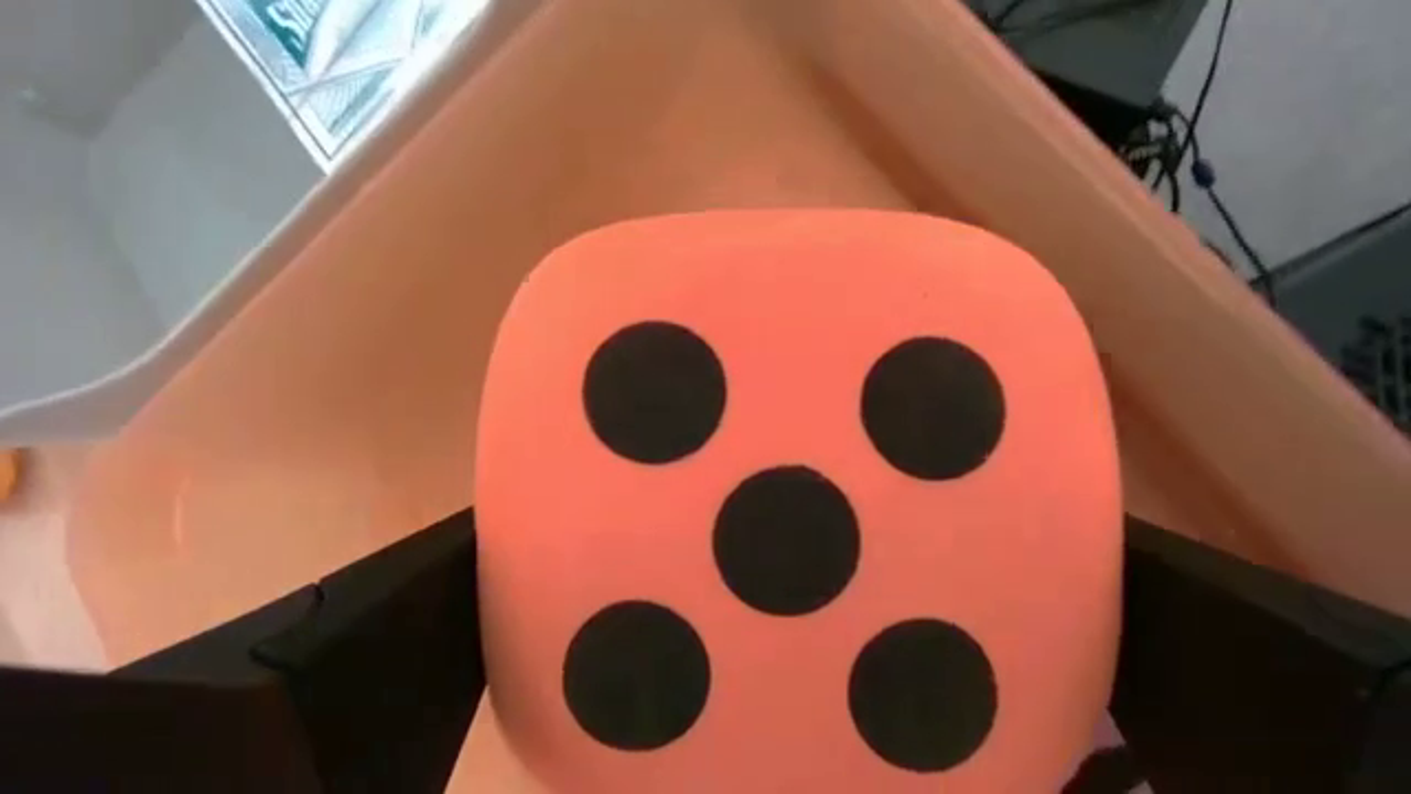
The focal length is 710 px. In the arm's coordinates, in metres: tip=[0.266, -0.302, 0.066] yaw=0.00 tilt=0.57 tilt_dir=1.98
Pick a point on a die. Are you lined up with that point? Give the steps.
Die: pixel (801, 488)
Spot straight below the gripper: (777, 522)
Gap right in the image ≈ 0.007 m
Gap up in the image ≈ 0.004 m
Image right, in the arm's axes = (cos(yaw), sin(yaw)) = (cos(0.00), sin(0.00)) = (1.000, 0.000)
Image up, in the arm's axes = (-sin(yaw), cos(yaw)) = (0.000, 1.000)
Move = gap right × image right + gap up × image up = 0.007 × (1.000, 0.000) + 0.004 × (0.000, 1.000) = (0.007, 0.004) m
Target = tip + move = (0.266, -0.302) + (0.007, 0.004) = (0.273, -0.298) m
Length of the move = √(0.007² + 0.004²) = 0.008 m
Lined up (within 0.02 m)? 0.008 < 0.02, so yes
